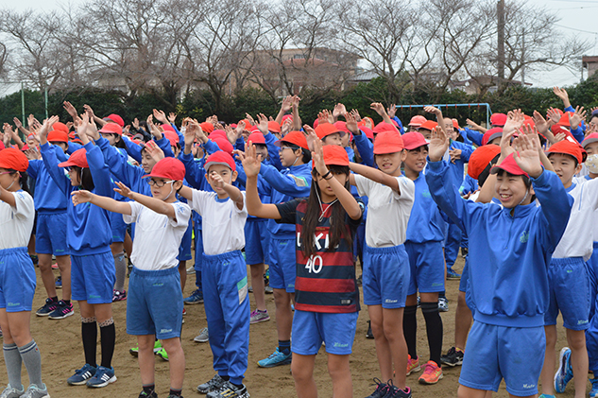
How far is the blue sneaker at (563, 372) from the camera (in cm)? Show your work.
Edges: (570, 348), (559, 393)
Physical span parallel to the image plane ≈ 38.4 cm
Span in pixels = sqrt((570 - 559)^2 + (393 - 348)^2) = 46 px
Focal length ≈ 540 px
Distance from the camera = focal length * physical span / span in pixels = 540 * 38.4 / 46 = 450.8 cm
